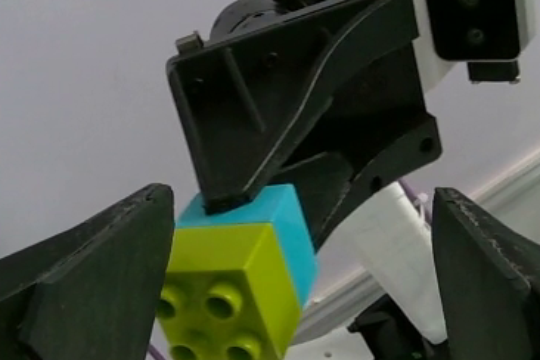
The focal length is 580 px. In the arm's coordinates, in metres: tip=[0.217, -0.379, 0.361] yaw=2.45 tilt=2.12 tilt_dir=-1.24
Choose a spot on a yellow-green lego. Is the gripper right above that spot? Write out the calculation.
Yellow-green lego: at (229, 306)
Where the gripper would land: (244, 238)
Offset right in the image ~ 0.011 m (as if seen from straight overhead; perspective puts the point's pixel left of the landing spot)
Offset up in the image ~ -0.001 m
Image right, in the arm's axes = (cos(yaw), sin(yaw)) = (cos(2.45), sin(2.45)) = (-0.770, 0.638)
Image up, in the arm's axes = (-sin(yaw), cos(yaw)) = (-0.638, -0.770)
Move = offset right * image right + offset up * image up = 0.011 * (-0.770, 0.638) + (-0.001) * (-0.638, -0.770) = (-0.008, 0.008) m
New position = tip + move = (0.217, -0.379) + (-0.008, 0.008) = (0.209, -0.371) m
Length of the move = sqrt((-0.008)**2 + 0.008**2) = 0.011 m
Lined up (within 0.02 m)? 0.011 < 0.02, so yes
